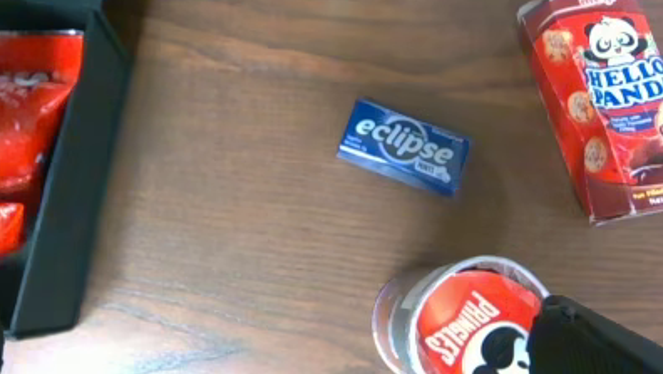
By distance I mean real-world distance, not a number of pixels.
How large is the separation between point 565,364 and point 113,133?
315 mm

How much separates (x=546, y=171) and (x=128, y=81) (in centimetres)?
28.8

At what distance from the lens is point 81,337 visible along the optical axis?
0.328 meters

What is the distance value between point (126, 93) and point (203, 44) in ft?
0.210

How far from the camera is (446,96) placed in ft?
1.251

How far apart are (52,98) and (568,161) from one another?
0.322 m

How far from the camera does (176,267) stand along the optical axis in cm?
34.2

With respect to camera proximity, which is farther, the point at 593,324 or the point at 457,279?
the point at 457,279

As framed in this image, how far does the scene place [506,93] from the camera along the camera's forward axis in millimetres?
386

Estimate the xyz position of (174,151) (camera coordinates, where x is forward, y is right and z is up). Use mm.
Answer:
(355, -105, 24)

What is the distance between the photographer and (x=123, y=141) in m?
0.353

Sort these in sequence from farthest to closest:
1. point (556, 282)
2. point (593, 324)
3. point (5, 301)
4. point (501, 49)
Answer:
1. point (501, 49)
2. point (556, 282)
3. point (5, 301)
4. point (593, 324)

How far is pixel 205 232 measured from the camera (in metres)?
0.348

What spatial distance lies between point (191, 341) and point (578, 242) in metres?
0.252

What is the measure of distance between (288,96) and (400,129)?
0.080m

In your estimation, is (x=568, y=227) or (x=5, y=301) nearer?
(x=5, y=301)

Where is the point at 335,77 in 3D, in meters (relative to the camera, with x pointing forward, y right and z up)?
(0.376, 0.002, 0.076)

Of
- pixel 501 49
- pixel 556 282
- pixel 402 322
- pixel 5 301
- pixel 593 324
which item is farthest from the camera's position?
pixel 501 49

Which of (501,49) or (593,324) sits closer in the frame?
(593,324)

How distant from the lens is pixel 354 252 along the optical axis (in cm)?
35.5

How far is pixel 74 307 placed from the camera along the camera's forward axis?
0.322 m

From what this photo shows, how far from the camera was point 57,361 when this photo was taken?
1.064 feet

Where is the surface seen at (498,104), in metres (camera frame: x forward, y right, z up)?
(0.383, 0.112, 0.057)
